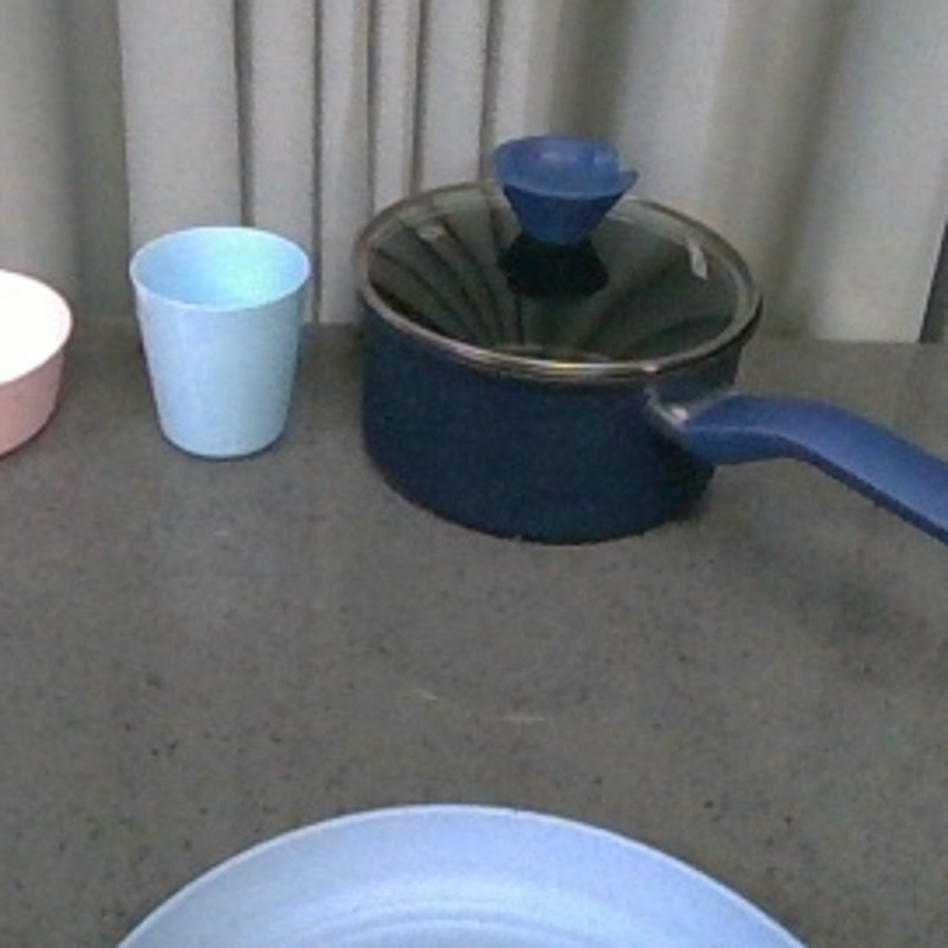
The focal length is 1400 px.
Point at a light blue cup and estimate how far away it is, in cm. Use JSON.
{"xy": [250, 351], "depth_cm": 57.9}
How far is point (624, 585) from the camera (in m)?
0.536
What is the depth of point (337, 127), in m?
0.653
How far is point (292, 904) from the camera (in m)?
0.383
